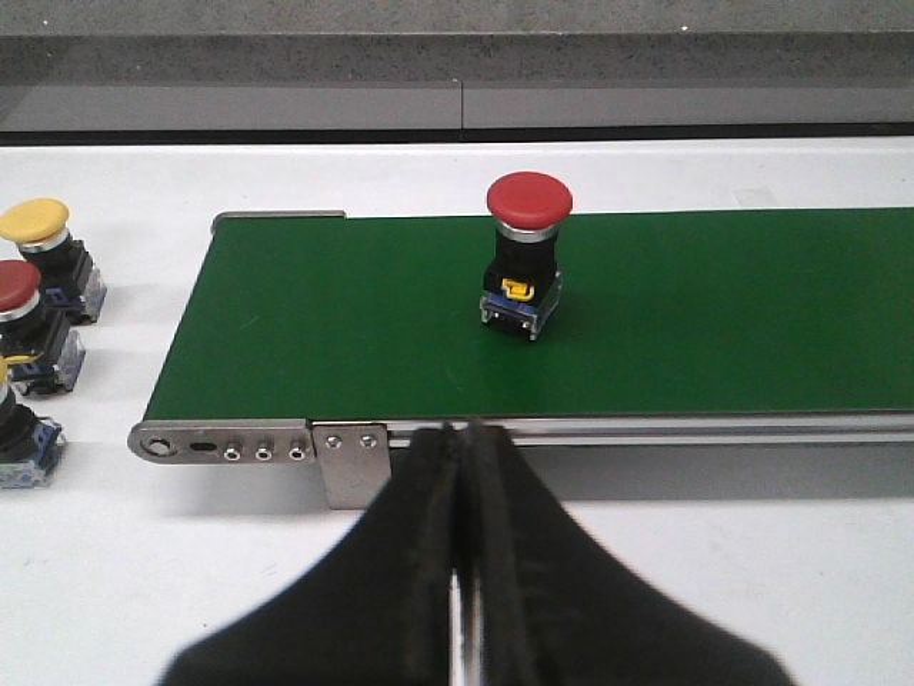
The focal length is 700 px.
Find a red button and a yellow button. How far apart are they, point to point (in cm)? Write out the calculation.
Red button: pixel (531, 200), depth ≈ 30.7 cm
Yellow button: pixel (36, 220), depth ≈ 40.8 cm
Difference in the image plane ≈ 27.4 cm
Depth difference = 40.8 - 30.7 = 10.1 cm
Total distance = √(difference in the image plane² + depth difference²) = √(27.4² + 10.1²) = 29.2 cm
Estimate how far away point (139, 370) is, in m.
0.43
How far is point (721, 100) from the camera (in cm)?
58.5
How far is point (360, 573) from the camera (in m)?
0.07
